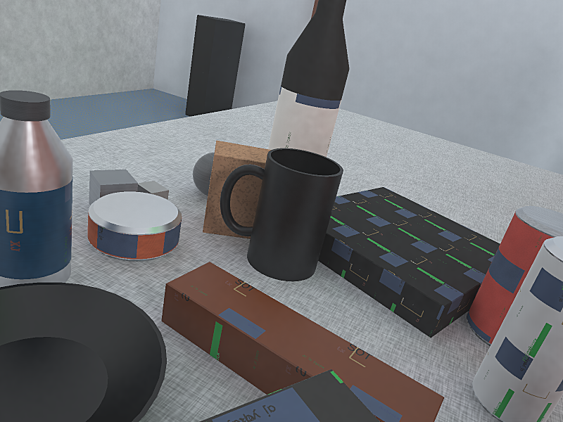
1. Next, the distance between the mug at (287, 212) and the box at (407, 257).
Close to 0.140m.
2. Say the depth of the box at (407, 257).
I'd say 0.452m.
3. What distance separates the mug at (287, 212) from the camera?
It's about 0.400m away.
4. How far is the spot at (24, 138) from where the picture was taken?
Depth: 0.299m.
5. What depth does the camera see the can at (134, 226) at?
The can at (134, 226) sits about 0.395m away.
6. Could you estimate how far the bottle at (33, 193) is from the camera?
Depth: 0.306m.
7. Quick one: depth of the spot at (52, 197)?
I'd say 0.317m.
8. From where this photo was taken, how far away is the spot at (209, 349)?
Close to 0.319m.
